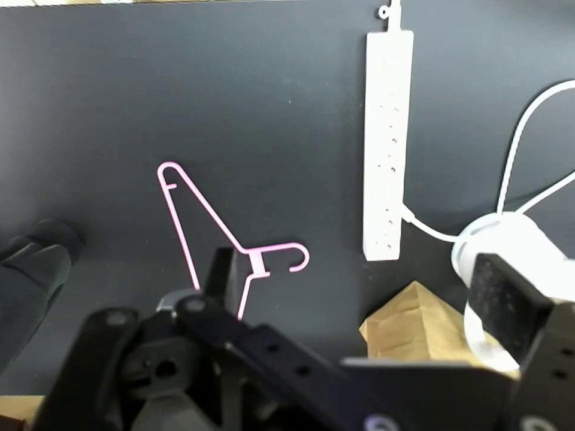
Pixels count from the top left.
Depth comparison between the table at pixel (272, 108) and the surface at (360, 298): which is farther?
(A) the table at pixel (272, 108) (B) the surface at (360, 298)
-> B
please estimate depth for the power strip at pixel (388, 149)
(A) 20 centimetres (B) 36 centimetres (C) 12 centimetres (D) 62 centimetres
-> D
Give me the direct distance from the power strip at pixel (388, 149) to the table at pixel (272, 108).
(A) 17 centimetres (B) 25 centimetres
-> A
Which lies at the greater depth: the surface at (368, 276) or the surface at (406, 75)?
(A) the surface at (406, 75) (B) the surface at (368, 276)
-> B
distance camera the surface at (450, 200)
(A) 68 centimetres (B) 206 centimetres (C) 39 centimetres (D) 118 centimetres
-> A
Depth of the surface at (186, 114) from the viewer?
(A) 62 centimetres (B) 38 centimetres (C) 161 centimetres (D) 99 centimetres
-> A
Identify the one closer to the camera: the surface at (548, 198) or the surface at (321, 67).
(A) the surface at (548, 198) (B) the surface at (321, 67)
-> B
